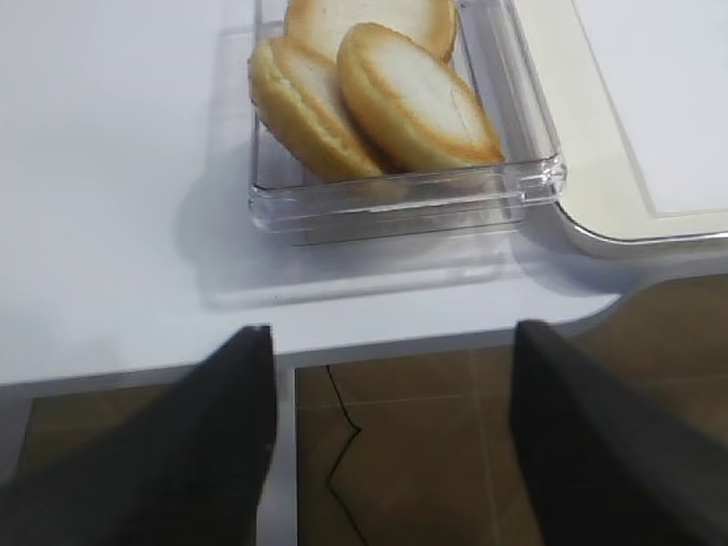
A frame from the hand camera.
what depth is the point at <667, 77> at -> 367 mm.
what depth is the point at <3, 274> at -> 313 mm.
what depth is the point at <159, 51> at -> 407 mm.
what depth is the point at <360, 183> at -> 270 mm.
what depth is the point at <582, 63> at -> 379 mm.
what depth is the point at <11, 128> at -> 373 mm.
